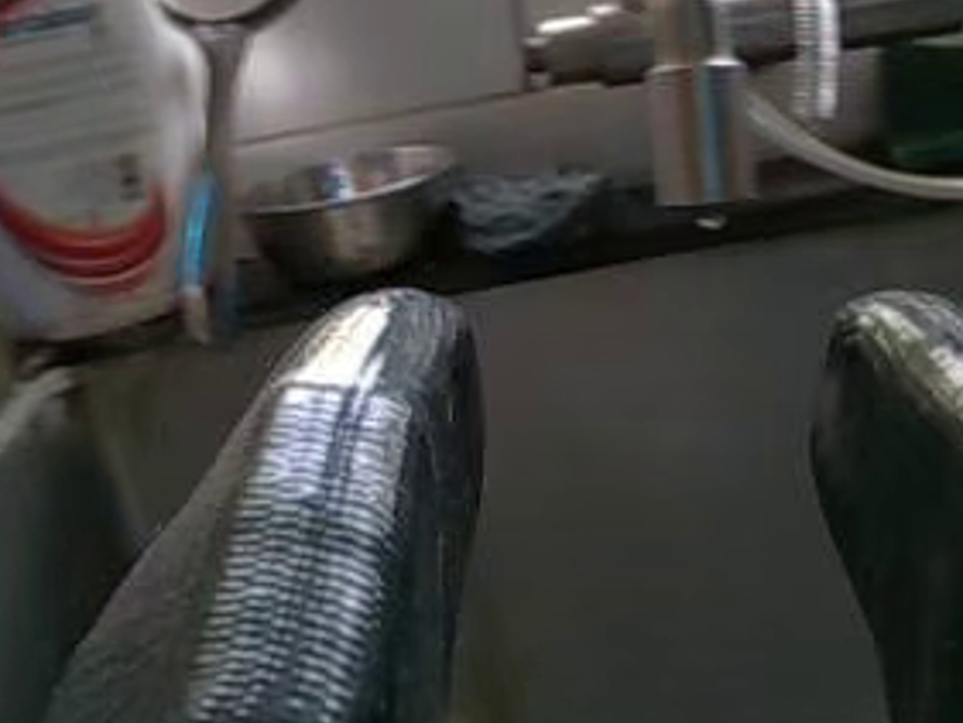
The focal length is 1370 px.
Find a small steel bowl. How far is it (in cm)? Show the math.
Position in the image: (344, 221)
Edges: (259, 240), (445, 193)
Apparent span = sqrt((445 - 259)^2 + (240 - 193)^2) = 192 px
Physical span ≈ 6.9 cm
Depth = focal length * physical span / apparent span = 1370 * 6.9 / 192 = 49.2 cm
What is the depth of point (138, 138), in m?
0.480
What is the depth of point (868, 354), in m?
0.090
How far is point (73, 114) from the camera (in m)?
0.472
